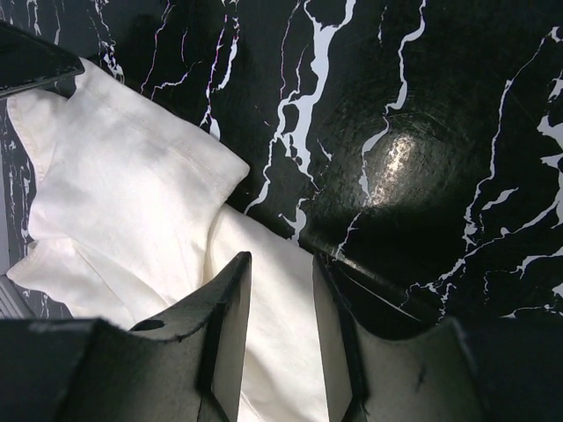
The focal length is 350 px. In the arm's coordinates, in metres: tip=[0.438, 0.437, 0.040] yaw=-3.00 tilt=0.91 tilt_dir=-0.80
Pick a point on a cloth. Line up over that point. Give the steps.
Cloth: pixel (134, 228)
Where the gripper would land: (306, 249)
Error right in the image ≈ -0.118 m
Error up in the image ≈ -0.001 m
Image right, in the arm's axes = (cos(yaw), sin(yaw)) = (cos(-3.00), sin(-3.00)) = (-0.990, -0.141)
Image up, in the arm's axes = (-sin(yaw), cos(yaw)) = (0.141, -0.990)
Move = error right · image right + error up · image up = -0.118 · (-0.990, -0.141) + (-0.001) · (0.141, -0.990) = (0.117, 0.018) m
New position = tip + move = (0.438, 0.437) + (0.117, 0.018) = (0.555, 0.455) m
Length of the move = √(0.117² + 0.018²) = 0.118 m
Lined up before the move (within 0.02 m)? 0.118 ≥ 0.02, so no
